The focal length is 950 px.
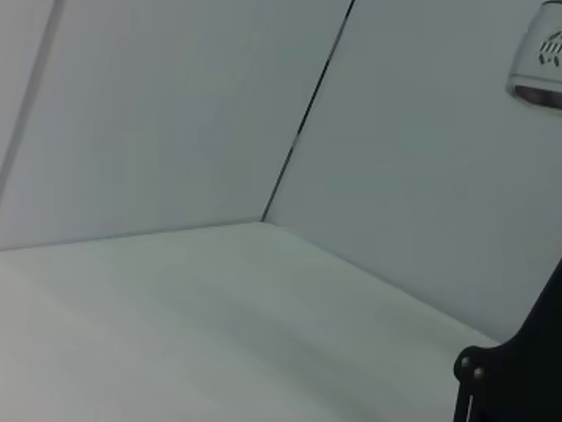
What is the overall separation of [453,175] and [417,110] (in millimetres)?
76

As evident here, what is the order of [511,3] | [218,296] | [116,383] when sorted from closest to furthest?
[116,383] → [218,296] → [511,3]

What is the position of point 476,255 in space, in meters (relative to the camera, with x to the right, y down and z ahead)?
(0.191, 0.044, 0.933)

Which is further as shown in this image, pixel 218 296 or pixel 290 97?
pixel 290 97

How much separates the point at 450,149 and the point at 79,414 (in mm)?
556

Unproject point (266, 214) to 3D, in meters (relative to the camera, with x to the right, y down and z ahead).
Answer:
(-0.015, 0.004, 1.019)

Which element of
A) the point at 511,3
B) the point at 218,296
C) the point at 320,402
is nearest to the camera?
the point at 320,402

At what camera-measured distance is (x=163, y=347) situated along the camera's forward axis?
1.981ft

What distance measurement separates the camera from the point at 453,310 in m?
0.943

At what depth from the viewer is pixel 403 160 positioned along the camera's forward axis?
964mm

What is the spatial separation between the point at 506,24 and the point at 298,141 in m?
0.240

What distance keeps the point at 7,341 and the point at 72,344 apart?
0.041 m

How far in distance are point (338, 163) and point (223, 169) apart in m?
0.163

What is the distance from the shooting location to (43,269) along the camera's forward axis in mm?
647

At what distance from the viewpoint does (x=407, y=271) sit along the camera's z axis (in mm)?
961

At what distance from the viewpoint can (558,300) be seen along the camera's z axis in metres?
0.427

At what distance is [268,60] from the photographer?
34.23 inches

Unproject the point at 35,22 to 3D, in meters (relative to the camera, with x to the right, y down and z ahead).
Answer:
(-0.151, -0.116, 0.587)

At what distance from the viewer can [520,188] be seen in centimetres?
91.6

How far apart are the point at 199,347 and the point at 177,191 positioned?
223 mm

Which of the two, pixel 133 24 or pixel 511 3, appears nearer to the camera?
pixel 133 24

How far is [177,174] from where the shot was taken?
80.6cm
